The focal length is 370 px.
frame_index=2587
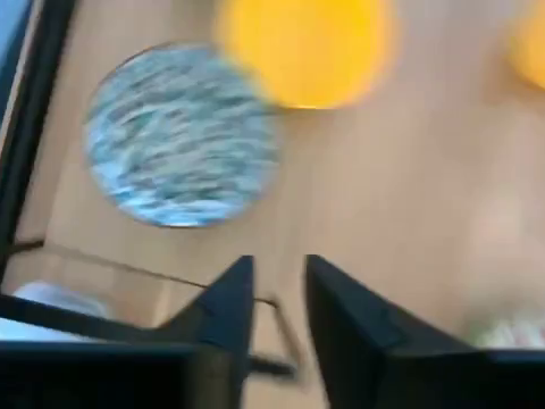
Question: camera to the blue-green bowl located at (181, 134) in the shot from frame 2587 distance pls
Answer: 10.1 inches

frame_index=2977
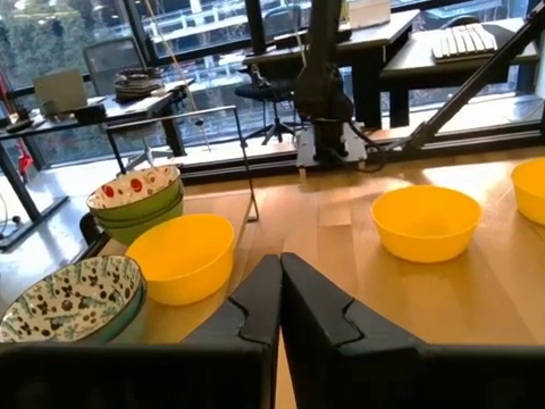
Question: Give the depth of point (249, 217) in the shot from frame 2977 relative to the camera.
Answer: 23.2 inches

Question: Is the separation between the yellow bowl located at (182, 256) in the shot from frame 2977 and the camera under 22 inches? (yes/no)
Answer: yes

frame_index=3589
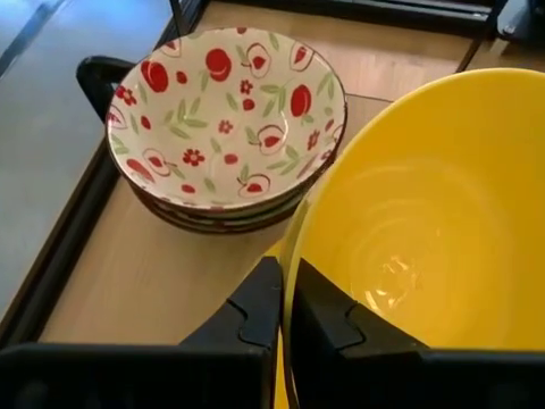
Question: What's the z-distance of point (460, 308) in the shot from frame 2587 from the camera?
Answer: 14.7 inches

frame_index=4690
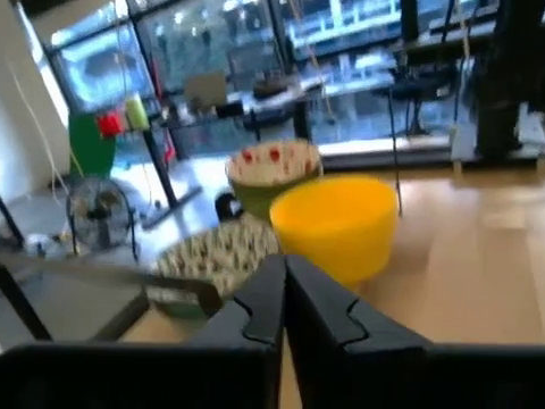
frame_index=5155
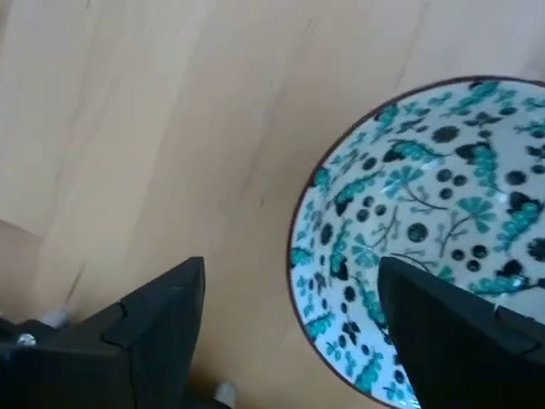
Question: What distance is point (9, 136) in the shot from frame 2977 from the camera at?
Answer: 74.9 inches

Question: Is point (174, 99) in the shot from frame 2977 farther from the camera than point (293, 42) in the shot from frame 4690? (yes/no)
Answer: no

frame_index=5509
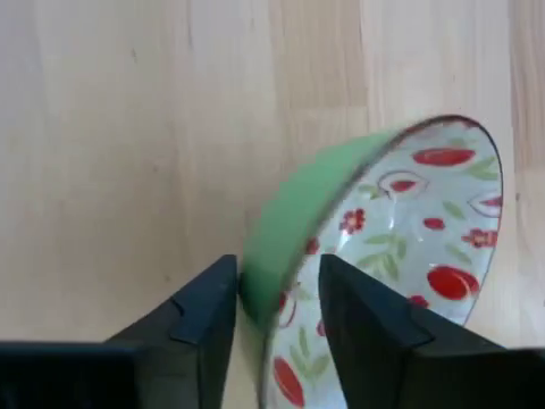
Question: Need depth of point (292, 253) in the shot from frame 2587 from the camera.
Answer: 14.0 inches

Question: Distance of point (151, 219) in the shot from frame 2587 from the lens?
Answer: 9.4 inches

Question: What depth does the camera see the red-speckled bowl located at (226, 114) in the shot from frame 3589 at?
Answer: 9.2 inches

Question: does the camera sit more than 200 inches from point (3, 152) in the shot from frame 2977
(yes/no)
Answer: no

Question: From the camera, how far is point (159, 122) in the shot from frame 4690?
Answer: 98.1 inches

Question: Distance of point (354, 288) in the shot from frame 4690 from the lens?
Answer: 13.6 inches

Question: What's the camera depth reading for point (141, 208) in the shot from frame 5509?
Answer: 5.5 inches

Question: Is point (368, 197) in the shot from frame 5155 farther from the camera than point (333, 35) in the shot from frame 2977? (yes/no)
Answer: no

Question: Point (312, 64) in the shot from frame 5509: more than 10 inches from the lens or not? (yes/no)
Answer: no

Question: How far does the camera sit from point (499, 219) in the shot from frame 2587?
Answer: 14.8 inches

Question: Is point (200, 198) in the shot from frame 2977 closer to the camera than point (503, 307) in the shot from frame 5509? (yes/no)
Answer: no

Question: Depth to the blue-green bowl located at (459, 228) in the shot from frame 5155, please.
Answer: 7.5 inches

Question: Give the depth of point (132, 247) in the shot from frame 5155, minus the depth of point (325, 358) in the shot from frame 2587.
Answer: 5.2 inches

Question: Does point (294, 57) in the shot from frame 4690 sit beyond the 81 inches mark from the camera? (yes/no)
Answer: yes

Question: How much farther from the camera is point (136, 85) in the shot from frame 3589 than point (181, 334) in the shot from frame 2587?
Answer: 5.3 inches

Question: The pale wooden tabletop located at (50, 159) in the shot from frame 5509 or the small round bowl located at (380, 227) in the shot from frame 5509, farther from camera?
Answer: the small round bowl

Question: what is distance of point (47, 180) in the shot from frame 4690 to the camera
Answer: 160.3 inches

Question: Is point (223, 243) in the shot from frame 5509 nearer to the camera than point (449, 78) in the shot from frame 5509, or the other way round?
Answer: point (223, 243) in the shot from frame 5509

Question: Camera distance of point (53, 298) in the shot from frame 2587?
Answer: 11.8 inches

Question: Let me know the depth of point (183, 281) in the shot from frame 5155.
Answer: 3.3 inches

